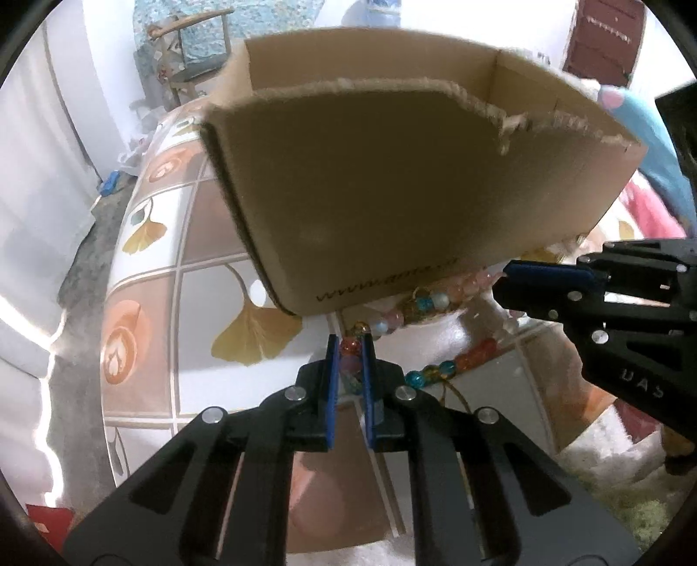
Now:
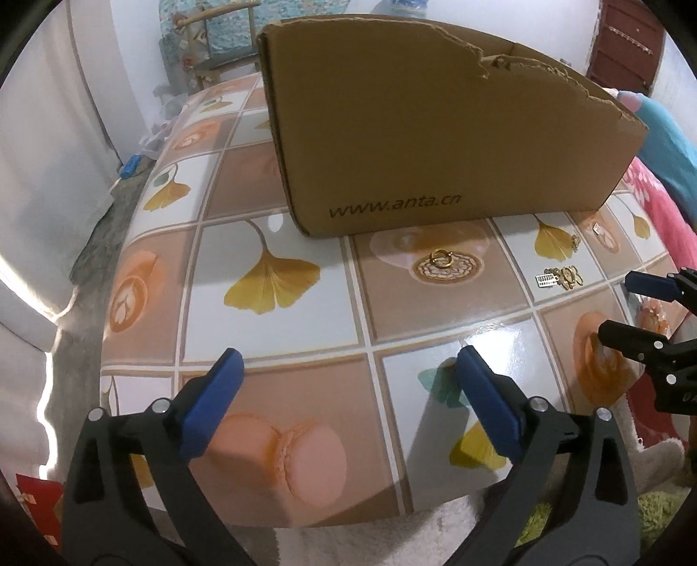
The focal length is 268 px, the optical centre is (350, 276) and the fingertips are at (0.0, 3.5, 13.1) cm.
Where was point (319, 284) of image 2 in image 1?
[302, 333]
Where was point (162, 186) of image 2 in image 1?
[139, 224]
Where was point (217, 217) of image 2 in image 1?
[195, 261]
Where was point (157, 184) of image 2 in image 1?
[134, 222]
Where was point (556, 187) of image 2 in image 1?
[553, 225]
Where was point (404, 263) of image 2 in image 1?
[385, 306]
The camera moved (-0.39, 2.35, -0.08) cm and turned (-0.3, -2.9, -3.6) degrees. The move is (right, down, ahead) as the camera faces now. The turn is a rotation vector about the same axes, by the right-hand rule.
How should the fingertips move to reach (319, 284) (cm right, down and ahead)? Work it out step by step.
In image 1: (302, 333)
Lens distortion: small
With the camera's turn undone = (302, 333) rotated by (0.3, 2.9, 3.6) degrees = (313, 328)
Disparity in y = 328 - 284 = 44 px
Pixels from centre = 328 - 276 = 52 px
Depth = (focal length * move down - pixels from centre * move ahead) / disparity = (268 * 2.35 - 52 * (-0.08)) / 44 = (629.8 - (-4.16)) / 44 = 633.96 / 44 = 14.4 cm
Right of the camera = (x - centre x) * depth / focal length = (319 - 350) * 14.4 / 268 = -1.7 cm
Down from the camera = (y - centre y) * depth / focal length = (284 - 276) * 14.4 / 268 = 0.4 cm
Offset = (right, down, depth) - fingertips = (-1.7, 0.4, 14.4) - (0.0, 3.5, 13.1) = (-1.7, -3.1, 1.3) cm
Would the fingertips close on that exact spot? no
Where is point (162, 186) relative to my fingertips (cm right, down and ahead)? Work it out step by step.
In image 1: (139, 224)
Lens distortion: too large to triangulate
Estimated depth: about 18.7 cm
Right of the camera: about -16.9 cm
Down from the camera: about -8.2 cm
Offset = (right, down, depth) - fingertips = (-16.9, -8.2, 18.7) - (0.0, 3.5, 13.1) = (-16.9, -11.7, 5.6) cm
Would the fingertips close on that exact spot? no
